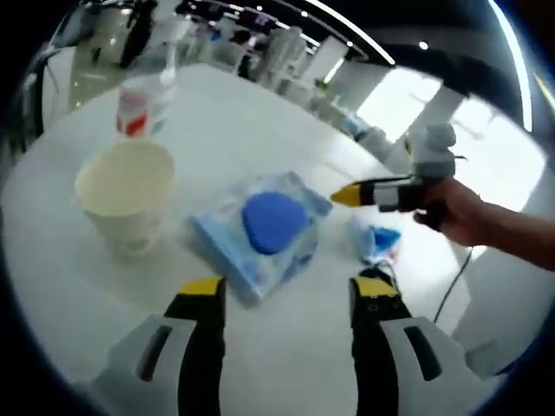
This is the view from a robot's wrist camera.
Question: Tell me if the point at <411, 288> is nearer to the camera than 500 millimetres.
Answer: Yep.

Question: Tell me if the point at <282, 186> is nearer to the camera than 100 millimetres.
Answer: Nope.

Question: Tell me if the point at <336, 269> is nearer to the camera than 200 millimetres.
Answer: Nope.

